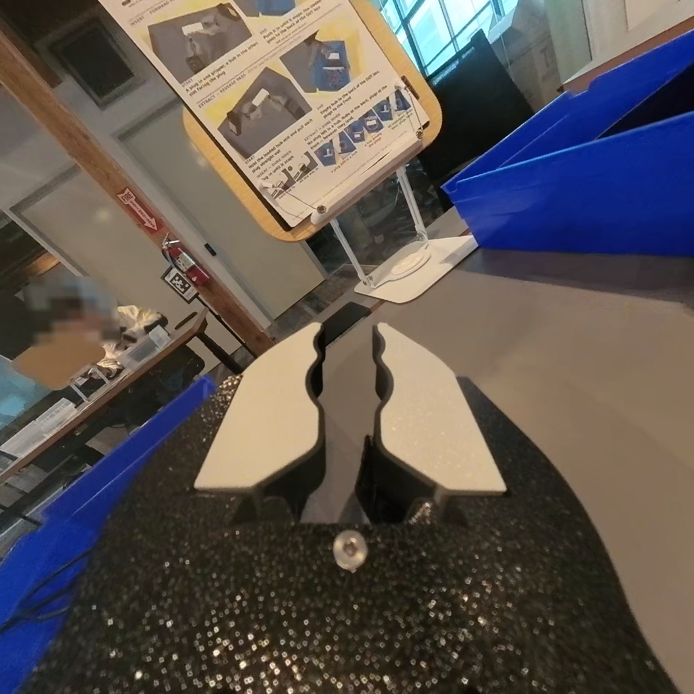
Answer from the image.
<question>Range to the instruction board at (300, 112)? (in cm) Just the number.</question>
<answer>41</answer>
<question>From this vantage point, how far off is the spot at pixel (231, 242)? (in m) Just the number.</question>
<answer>3.48</answer>
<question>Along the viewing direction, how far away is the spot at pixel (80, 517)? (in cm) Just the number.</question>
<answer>31</answer>
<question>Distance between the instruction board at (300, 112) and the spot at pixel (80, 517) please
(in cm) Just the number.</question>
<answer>57</answer>
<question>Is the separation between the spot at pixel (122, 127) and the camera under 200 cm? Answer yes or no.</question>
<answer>No</answer>
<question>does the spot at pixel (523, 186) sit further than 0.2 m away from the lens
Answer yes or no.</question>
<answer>Yes</answer>
